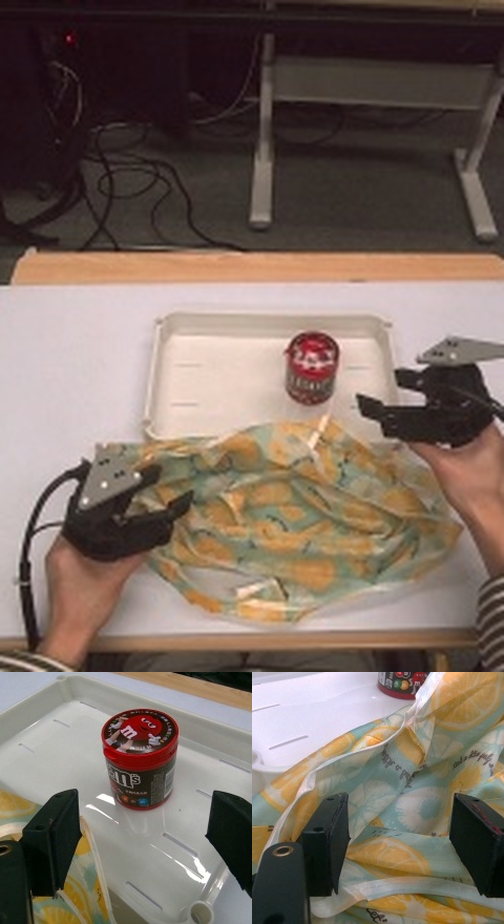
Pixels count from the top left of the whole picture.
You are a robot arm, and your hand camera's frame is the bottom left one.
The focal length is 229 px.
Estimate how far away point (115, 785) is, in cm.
21.4
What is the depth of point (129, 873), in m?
0.195
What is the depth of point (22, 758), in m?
0.293
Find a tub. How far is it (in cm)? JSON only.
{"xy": [141, 757], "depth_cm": 17.3}
